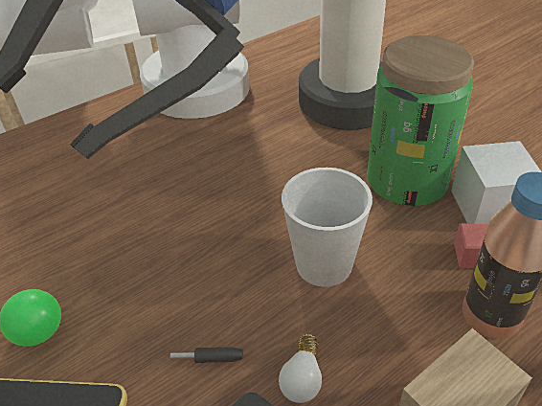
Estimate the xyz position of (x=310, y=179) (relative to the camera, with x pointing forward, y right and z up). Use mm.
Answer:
(429, 31, 19)

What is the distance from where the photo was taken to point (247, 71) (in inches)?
24.68

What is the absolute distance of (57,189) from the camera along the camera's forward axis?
540 millimetres

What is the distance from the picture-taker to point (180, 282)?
17.79 inches

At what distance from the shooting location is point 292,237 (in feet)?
1.36

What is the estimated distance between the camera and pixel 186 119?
2.016 feet

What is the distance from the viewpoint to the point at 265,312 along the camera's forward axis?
42.7 cm

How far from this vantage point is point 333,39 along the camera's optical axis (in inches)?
21.41

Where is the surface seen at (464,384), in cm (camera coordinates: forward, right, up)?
(31.6, 11.3, -10.6)

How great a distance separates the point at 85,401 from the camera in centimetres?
37.5

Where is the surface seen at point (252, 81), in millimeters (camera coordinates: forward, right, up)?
(665, -23, 148)

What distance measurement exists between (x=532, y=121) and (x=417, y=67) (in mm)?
247

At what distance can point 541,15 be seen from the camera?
0.77 metres
